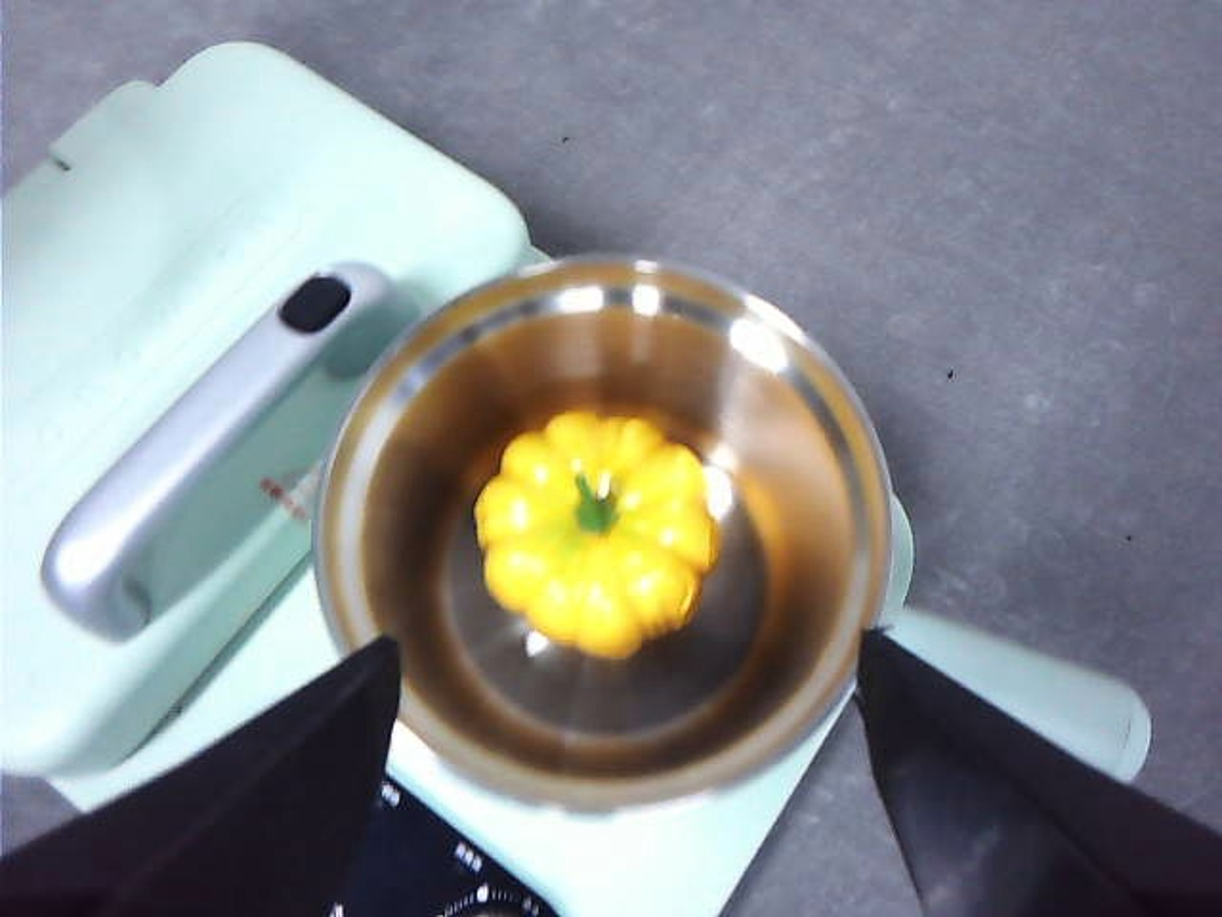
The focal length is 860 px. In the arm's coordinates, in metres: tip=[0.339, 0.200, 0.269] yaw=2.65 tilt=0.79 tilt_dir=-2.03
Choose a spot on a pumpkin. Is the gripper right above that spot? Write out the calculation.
Pumpkin: pixel (596, 530)
Spot straight below the gripper: (639, 746)
Error right in the picture ≈ -0.013 m
Error up in the picture ≈ 0.065 m
Picture right, in the arm's axes = (cos(yaw), sin(yaw)) = (cos(2.65), sin(2.65)) = (-0.882, 0.472)
Picture up, in the arm's axes = (-sin(yaw), cos(yaw)) = (-0.472, -0.882)
Move = error right × picture right + error up × picture up = -0.013 × (-0.882, 0.472) + 0.065 × (-0.472, -0.882) = (-0.019, -0.063) m
Target = tip + move = (0.339, 0.200) + (-0.019, -0.063) = (0.320, 0.137) m
Length of the move = √((-0.019)² + (-0.063)²) = 0.066 m
Lined up (within 0.02 m)? 0.066 ≥ 0.02, so no
